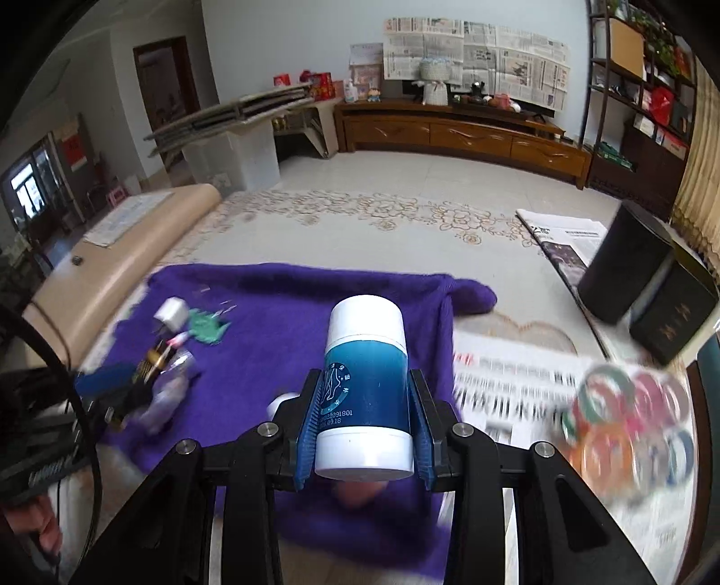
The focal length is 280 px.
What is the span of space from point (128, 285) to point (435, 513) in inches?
18.71

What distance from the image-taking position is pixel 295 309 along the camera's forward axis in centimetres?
25.7

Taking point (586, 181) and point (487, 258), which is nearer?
point (487, 258)

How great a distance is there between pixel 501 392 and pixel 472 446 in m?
0.146

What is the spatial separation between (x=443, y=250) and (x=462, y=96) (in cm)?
175.4

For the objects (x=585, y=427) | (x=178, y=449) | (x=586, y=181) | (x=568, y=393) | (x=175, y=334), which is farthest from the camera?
(x=586, y=181)

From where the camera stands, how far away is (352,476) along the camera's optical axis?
3.46 inches

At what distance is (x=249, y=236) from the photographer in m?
0.371

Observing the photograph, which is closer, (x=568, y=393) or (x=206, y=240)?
(x=568, y=393)

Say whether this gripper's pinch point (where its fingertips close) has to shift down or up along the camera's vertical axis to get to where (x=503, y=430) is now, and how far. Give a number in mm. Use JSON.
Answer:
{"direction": "down", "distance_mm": 53}

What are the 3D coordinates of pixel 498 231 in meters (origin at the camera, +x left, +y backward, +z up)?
(-0.179, -0.333, 0.103)

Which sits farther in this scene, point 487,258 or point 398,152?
point 398,152

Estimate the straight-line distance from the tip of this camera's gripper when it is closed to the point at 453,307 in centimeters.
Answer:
12.7

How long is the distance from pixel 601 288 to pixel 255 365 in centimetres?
33.8

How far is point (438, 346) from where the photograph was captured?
7.37 inches

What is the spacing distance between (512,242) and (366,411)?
0.318 m

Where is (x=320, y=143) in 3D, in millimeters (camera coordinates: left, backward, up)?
(326, -1722, 1173)

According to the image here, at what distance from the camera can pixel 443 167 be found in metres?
1.526

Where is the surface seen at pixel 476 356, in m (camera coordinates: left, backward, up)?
(-0.092, -0.215, -0.040)

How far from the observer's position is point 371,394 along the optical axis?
3.60 inches

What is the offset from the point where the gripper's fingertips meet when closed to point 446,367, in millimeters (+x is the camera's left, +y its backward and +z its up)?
(-52, -43, -2)

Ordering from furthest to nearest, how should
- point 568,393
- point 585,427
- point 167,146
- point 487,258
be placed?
point 167,146
point 487,258
point 568,393
point 585,427

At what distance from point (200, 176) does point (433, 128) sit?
5.026 ft

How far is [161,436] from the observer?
172 mm

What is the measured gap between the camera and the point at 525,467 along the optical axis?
0.063 metres

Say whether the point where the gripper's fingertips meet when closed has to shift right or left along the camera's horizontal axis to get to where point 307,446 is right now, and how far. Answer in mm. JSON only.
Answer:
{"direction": "left", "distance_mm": 20}

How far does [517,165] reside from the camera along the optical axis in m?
1.504
